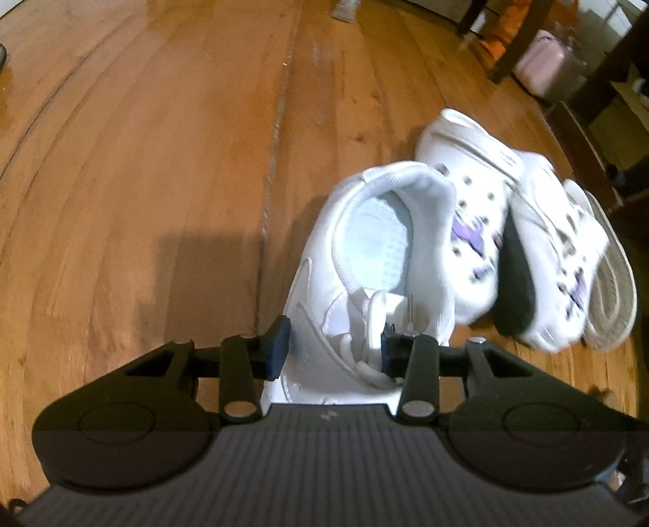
The camera depth at the spot at <117, 51> is 30.6 centimeters.
From the look of it, the spot at <441, 75> is 52.1 centimeters from the camera.
distance from the spot at <441, 75> to the spot at <285, 13> is roughly 34.8 centimeters
